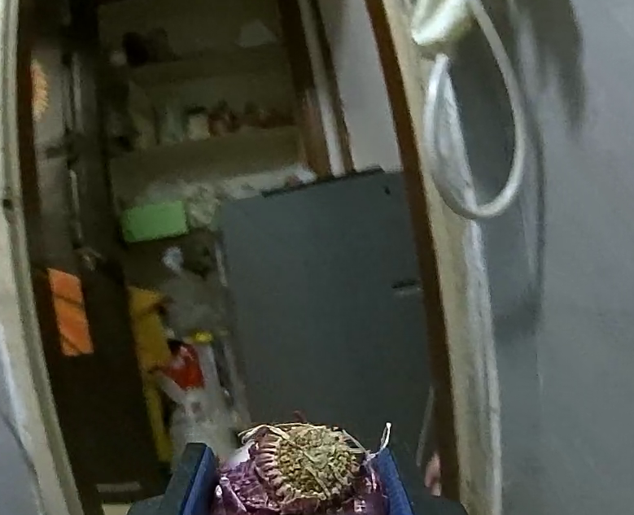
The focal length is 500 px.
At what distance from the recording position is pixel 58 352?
761 mm

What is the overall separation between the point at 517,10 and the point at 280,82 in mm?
1495

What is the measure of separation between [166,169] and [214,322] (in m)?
0.69

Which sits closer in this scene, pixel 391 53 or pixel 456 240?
pixel 456 240

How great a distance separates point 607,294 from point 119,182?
5.835 feet

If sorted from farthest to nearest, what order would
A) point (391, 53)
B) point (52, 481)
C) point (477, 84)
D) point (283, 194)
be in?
point (283, 194)
point (391, 53)
point (477, 84)
point (52, 481)

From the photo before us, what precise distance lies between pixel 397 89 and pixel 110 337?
3.675 feet

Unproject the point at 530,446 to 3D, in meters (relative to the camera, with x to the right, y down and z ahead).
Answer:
(0.379, 0.318, 0.774)

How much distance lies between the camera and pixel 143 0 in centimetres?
196.9

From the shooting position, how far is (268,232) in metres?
1.09

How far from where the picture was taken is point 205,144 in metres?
1.99

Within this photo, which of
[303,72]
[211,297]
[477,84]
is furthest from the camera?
[303,72]

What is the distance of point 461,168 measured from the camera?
771 mm

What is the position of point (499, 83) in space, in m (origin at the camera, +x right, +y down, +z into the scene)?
(0.295, -0.289, 0.743)

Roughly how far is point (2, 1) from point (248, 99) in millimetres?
1397

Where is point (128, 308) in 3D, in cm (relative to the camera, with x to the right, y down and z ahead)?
(-58.9, 15.1, 148.0)

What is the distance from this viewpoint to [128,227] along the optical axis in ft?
5.72

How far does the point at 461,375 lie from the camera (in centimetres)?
79.5

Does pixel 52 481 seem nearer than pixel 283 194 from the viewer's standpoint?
Yes

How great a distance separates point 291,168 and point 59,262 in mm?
1008

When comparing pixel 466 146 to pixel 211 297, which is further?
pixel 211 297

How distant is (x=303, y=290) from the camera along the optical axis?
109.9 centimetres

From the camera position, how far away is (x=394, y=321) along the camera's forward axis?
114.5cm
